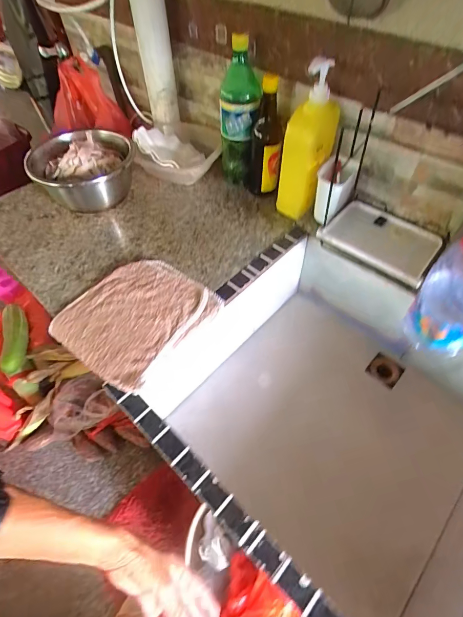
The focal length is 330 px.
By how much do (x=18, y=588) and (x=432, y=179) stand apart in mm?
1342

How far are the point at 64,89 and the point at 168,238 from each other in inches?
25.61

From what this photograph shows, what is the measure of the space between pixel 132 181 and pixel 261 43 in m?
0.396

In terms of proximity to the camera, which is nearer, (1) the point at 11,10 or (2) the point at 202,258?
(2) the point at 202,258

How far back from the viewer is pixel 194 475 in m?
0.446

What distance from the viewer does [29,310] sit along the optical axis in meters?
1.390

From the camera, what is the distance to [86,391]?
111.0 centimetres

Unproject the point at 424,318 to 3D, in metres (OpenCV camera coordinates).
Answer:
(0.204, 0.011, 0.350)

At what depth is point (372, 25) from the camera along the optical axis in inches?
18.77

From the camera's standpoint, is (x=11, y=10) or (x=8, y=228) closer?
(x=8, y=228)

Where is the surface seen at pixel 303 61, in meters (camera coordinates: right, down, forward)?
(0.133, -0.457, 0.611)

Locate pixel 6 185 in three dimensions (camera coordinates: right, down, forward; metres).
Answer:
(-0.766, -0.419, 1.126)

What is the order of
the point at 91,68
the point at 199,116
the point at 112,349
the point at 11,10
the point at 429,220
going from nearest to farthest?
1. the point at 112,349
2. the point at 429,220
3. the point at 199,116
4. the point at 91,68
5. the point at 11,10

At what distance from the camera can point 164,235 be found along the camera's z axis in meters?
0.720

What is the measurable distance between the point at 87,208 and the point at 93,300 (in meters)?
0.265

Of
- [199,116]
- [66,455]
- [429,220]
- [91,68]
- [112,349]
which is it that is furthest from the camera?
[66,455]

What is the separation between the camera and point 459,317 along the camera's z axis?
317mm

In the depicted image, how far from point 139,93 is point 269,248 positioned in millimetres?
714

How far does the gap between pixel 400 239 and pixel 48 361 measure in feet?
3.813

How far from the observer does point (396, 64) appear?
0.493 meters

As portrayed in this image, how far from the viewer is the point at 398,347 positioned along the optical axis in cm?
71.0

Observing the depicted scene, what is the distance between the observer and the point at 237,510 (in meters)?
0.417

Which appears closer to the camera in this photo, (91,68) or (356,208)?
(356,208)
